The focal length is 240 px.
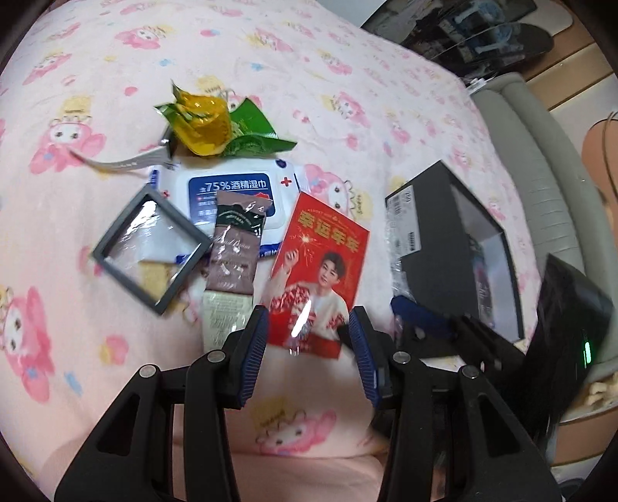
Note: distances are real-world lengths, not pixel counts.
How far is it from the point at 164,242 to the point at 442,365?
382 mm

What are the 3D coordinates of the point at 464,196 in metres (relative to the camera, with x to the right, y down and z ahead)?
(0.245, -0.087, 0.305)

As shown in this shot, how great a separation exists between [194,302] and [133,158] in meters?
0.124

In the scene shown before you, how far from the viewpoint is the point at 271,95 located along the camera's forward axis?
0.851ft

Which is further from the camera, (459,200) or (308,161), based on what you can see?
(459,200)

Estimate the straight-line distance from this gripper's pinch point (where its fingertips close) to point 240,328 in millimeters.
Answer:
63

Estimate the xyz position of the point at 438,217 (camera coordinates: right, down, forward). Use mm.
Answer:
(153, -41, 245)

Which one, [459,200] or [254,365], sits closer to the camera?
[254,365]

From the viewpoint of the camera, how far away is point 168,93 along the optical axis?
182 mm

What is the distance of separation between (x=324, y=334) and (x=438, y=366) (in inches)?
8.49

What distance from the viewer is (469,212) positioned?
0.340 metres

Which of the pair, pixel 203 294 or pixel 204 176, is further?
pixel 204 176

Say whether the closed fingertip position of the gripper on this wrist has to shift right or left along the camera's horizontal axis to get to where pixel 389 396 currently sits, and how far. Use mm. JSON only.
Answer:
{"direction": "right", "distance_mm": 29}

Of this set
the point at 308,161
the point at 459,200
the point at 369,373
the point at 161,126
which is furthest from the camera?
the point at 459,200

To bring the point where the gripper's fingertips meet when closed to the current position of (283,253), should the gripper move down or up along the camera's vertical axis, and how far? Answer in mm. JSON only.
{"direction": "up", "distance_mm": 34}

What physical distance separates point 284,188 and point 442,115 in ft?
2.444

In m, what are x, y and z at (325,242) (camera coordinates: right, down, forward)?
(0.016, -0.009, 0.219)

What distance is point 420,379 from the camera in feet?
0.228

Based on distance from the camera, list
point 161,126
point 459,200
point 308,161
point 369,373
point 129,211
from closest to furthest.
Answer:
point 369,373, point 129,211, point 161,126, point 308,161, point 459,200

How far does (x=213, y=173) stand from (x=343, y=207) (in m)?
0.142

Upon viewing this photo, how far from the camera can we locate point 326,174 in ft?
0.858

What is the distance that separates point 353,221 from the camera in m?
0.242

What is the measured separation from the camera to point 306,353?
193mm

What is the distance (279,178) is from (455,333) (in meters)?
0.203

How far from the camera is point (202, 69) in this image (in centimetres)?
21.3

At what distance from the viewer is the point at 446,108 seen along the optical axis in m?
0.655

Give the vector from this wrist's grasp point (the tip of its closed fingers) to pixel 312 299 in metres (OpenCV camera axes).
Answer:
(0.004, 0.005, 0.072)
